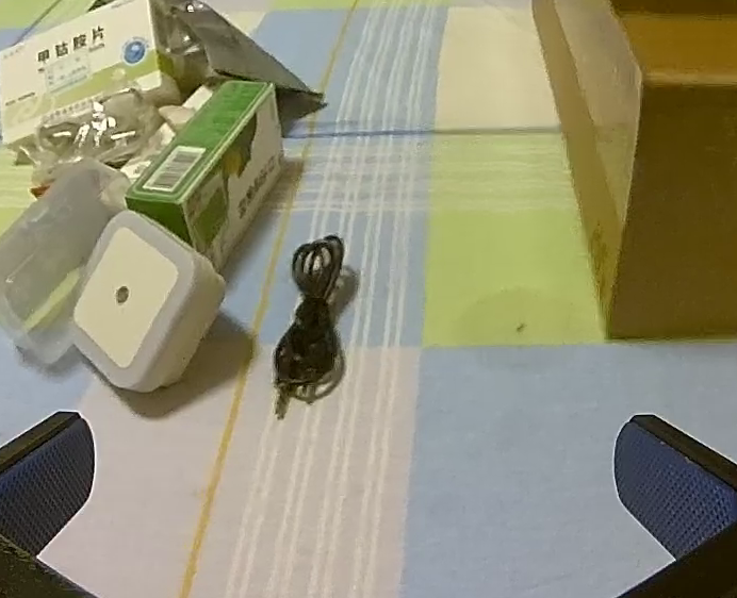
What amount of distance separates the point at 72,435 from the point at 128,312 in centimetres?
21.3

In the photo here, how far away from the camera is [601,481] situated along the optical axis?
11.37 inches

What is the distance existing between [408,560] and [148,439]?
11.9cm

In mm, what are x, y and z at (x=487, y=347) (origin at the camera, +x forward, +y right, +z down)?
(344, 51, 21)

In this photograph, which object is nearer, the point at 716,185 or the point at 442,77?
the point at 716,185

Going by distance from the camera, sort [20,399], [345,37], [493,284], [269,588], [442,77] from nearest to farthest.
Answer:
[269,588]
[20,399]
[493,284]
[442,77]
[345,37]

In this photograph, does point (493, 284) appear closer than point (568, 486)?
No

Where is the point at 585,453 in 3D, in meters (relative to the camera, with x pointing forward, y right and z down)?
(0.299, 0.084, 0.061)

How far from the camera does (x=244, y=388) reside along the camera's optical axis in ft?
1.10

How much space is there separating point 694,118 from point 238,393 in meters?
0.21

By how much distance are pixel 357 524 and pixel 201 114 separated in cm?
22.8

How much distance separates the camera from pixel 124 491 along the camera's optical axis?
0.980 ft

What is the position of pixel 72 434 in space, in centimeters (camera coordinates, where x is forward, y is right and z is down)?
(11.5, -4.5, 2.1)

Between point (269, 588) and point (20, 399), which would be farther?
point (20, 399)

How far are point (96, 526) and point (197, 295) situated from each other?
0.10 metres

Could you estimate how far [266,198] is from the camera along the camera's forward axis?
43.2cm

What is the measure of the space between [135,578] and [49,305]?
13.3 centimetres

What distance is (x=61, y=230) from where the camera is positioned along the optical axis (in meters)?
0.34

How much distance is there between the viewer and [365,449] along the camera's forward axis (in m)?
0.31

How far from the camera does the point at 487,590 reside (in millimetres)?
262

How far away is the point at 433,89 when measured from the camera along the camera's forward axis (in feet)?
1.65

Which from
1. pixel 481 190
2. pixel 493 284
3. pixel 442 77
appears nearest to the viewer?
pixel 493 284

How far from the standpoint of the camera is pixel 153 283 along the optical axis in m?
0.32
